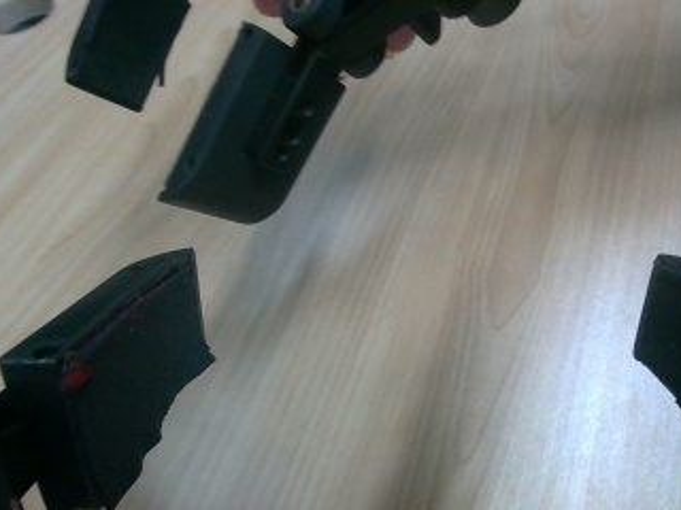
For my depth test, please say which of the point at (137, 158) and the point at (560, 417) is the farther object. -> The point at (137, 158).
Along the viewing direction, how far away is the point at (313, 88) in cm? -> Depth: 9.8 cm.
Let me know the depth of the point at (399, 213). Measure in cm. -> 23.3 cm, roughly.
Which one is closer up, the point at (192, 445) or the point at (386, 213)? -> The point at (192, 445) is nearer.
For this image, determine the depth of the point at (558, 107). Measure in cm. -> The depth is 25.4 cm.
